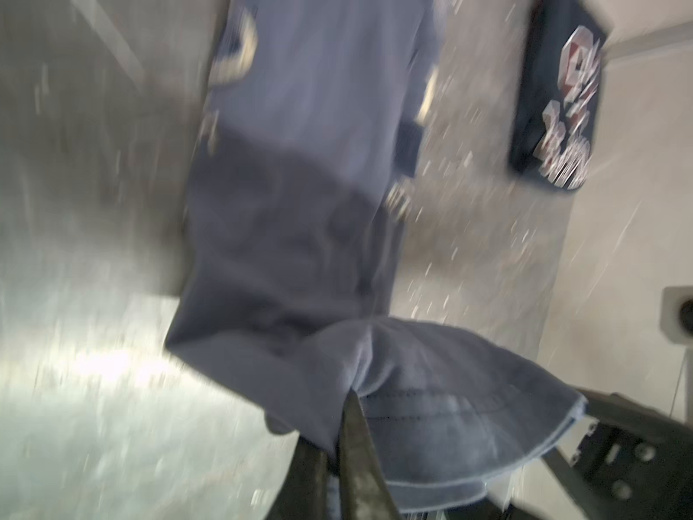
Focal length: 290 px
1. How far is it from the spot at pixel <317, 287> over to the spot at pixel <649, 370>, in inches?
It's about 26.4 inches.
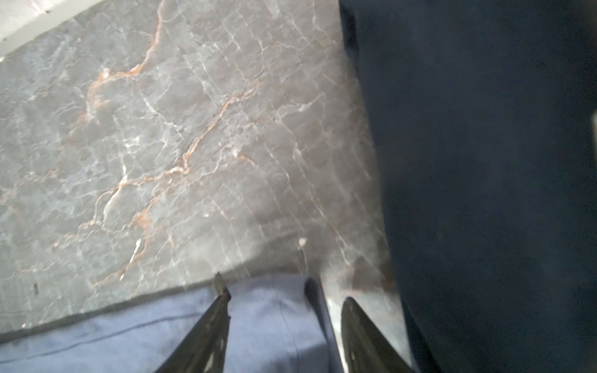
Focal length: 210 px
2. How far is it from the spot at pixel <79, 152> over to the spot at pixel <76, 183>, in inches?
It's about 0.8 inches.
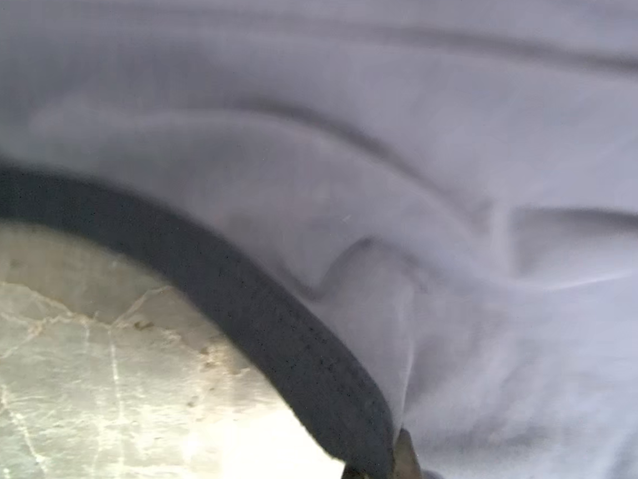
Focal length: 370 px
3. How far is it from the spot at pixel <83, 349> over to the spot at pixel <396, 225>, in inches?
It's about 4.1 inches.
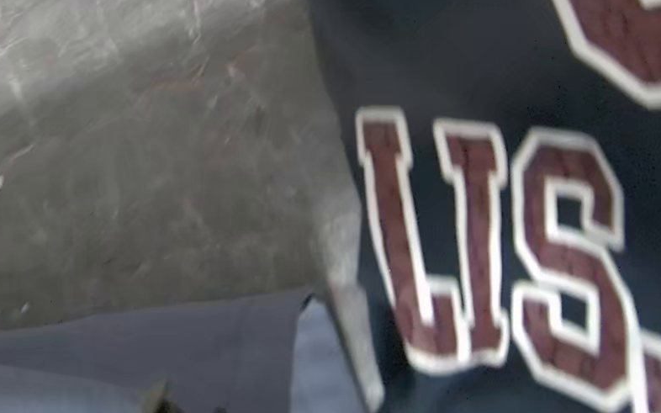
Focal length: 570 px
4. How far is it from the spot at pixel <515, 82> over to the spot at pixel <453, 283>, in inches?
It's about 1.8 inches.
